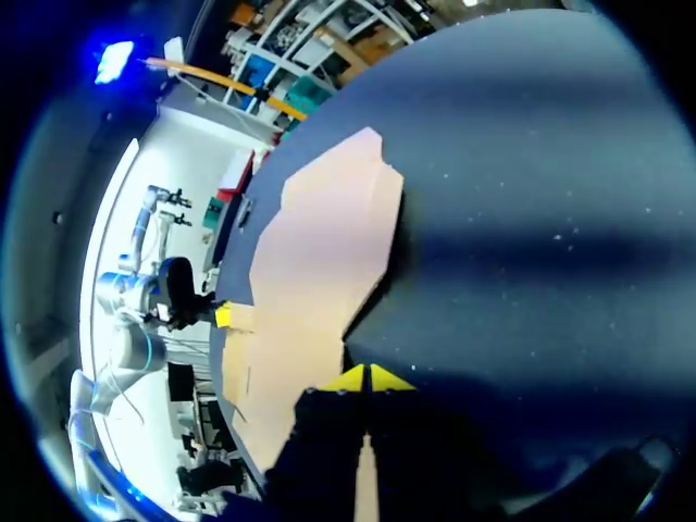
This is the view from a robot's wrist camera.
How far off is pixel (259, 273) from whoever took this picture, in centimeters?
It's 28.6 cm away.

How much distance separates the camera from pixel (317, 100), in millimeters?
Around 1935 mm.

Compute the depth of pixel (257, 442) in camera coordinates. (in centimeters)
It's 21.6 cm away.

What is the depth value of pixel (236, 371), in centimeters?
The depth is 29.2 cm.

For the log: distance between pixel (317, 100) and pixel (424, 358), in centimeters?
Approximately 280.1 cm.

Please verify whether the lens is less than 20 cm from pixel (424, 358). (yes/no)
Yes.

